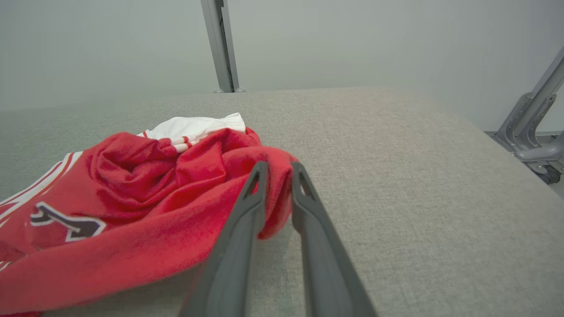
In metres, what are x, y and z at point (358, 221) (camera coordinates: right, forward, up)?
(0.067, 0.185, -0.056)

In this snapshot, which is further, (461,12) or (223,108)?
(461,12)

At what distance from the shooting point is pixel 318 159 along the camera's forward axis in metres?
0.241

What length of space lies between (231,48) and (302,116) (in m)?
0.421

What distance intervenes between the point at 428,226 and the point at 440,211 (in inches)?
0.92

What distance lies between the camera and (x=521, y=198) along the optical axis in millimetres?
204

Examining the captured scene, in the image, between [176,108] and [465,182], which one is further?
[176,108]

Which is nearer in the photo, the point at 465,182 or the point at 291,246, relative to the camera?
the point at 291,246

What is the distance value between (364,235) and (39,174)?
0.348 metres

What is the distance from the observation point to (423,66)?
62.6cm

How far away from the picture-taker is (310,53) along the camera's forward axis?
2.025ft

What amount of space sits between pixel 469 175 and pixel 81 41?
35.72 inches

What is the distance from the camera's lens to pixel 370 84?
671mm

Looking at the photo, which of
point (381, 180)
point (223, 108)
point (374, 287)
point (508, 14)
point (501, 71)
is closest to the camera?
point (374, 287)

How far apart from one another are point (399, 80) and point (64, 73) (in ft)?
3.382

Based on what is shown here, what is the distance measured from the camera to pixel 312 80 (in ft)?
2.187

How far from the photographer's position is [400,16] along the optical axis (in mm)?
549

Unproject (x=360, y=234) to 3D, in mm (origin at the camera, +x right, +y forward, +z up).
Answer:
(65, 176, -64)

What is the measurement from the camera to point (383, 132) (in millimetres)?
281

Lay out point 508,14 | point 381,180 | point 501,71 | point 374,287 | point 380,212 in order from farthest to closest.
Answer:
point 501,71, point 508,14, point 381,180, point 380,212, point 374,287

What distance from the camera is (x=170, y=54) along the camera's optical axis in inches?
24.12

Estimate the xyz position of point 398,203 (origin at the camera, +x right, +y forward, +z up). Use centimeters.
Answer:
(10.9, 19.8, -4.4)

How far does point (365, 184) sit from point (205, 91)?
0.618 m
